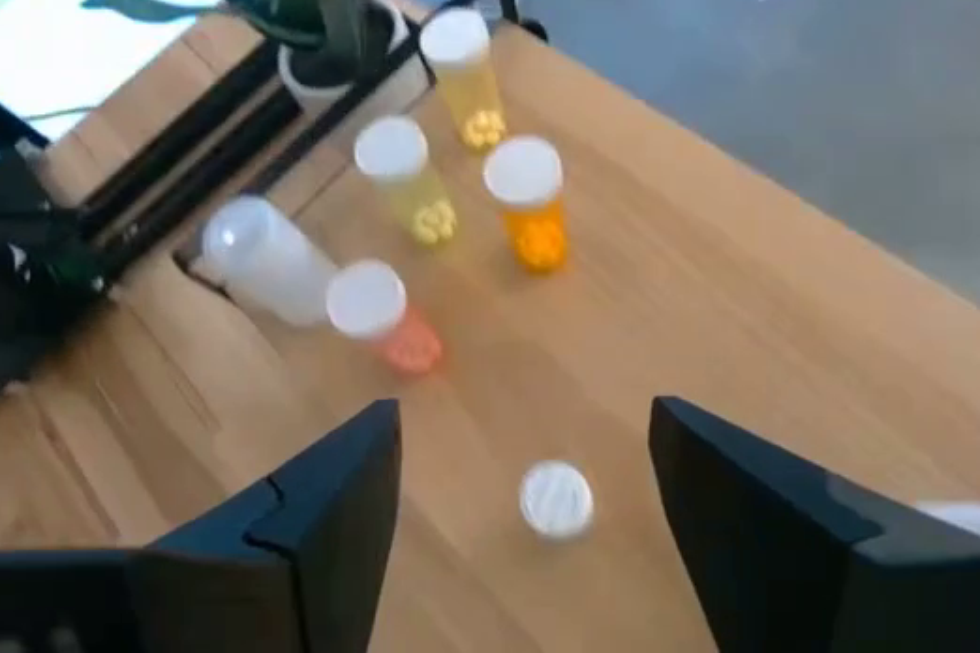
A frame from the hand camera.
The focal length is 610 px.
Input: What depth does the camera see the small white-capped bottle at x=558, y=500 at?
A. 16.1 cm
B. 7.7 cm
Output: A
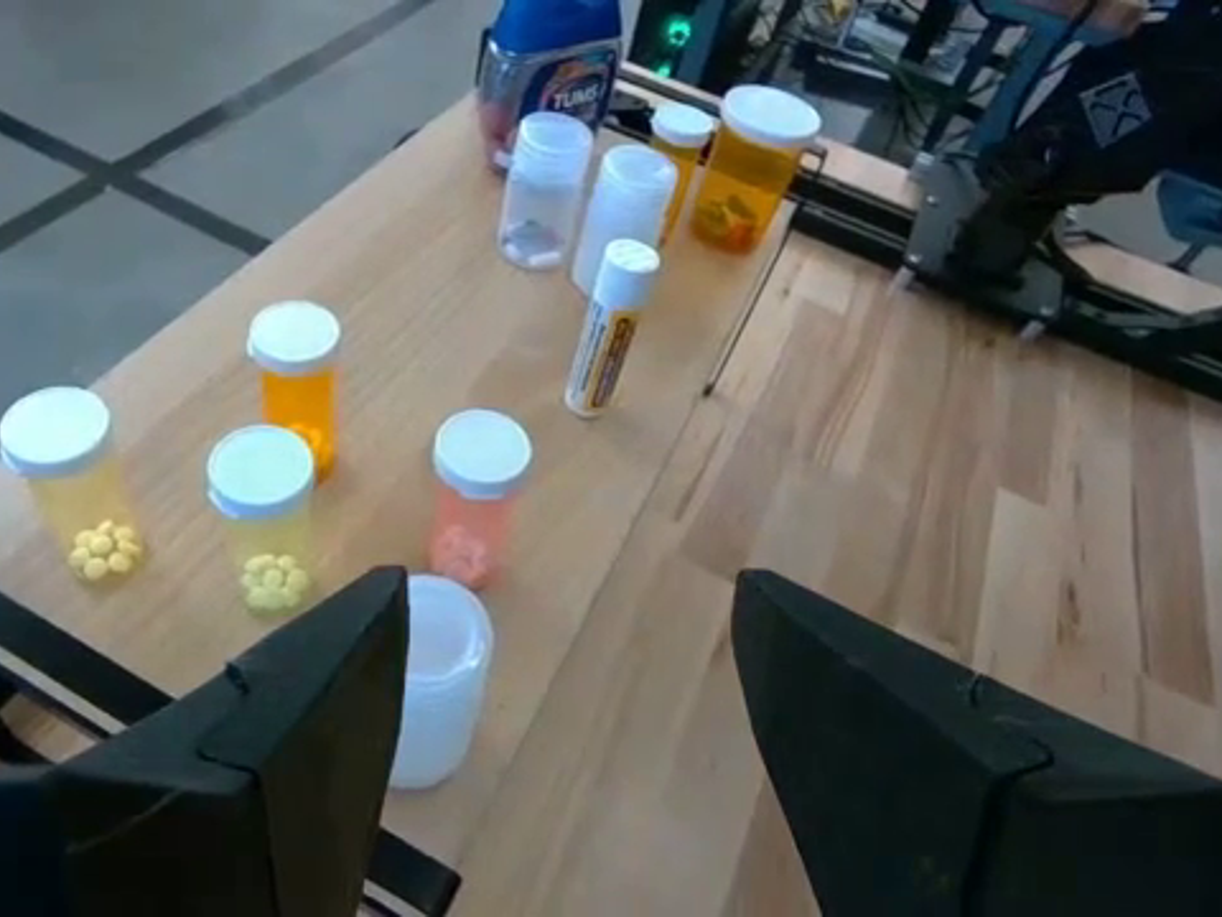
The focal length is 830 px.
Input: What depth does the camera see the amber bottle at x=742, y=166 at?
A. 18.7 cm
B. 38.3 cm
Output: B
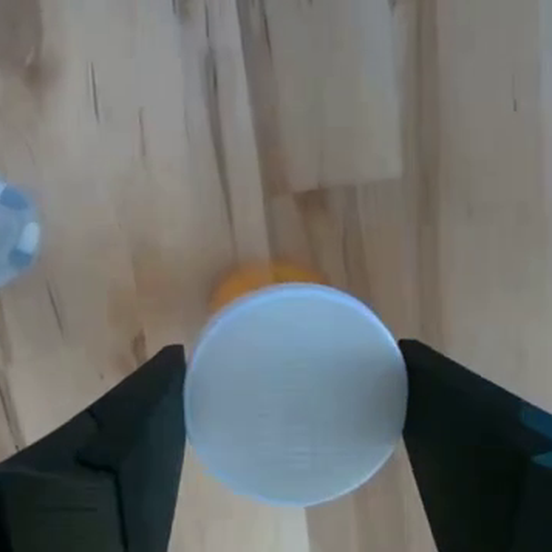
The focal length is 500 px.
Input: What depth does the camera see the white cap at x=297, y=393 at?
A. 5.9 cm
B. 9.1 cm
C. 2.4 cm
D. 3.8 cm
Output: B
